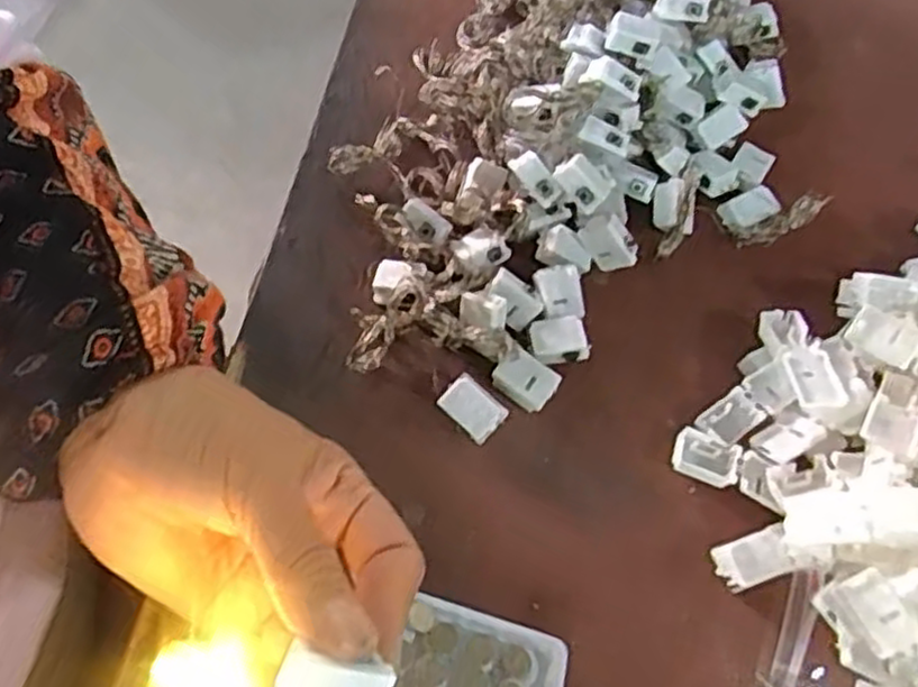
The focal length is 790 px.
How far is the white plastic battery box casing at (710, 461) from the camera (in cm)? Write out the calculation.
Opposite edges: (673, 446), (737, 472)
True size ≈ 3.1 cm
Apparent size = sqrt((737 - 673)^2 + (472 - 446)^2) = 69 px
Depth = focal length * true size / apparent size = 790 * 3.1 / 69 = 35.5 cm
